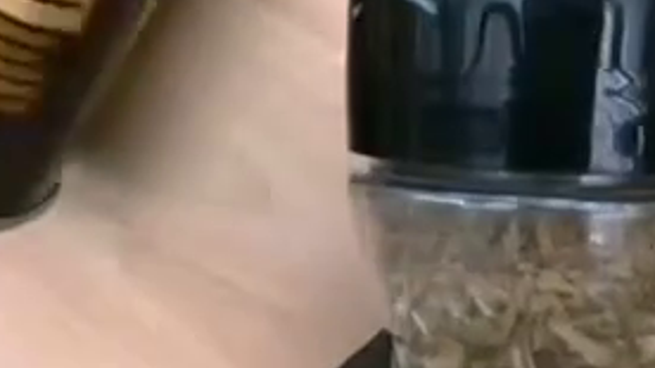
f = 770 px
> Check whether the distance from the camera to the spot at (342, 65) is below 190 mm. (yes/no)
yes
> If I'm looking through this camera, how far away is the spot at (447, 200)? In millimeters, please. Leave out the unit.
67
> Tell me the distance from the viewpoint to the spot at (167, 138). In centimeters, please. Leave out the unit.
14.1
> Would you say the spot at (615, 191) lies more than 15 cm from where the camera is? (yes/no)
no
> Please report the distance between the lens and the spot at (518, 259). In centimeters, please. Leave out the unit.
6.4
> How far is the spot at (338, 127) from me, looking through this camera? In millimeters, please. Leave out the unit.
132
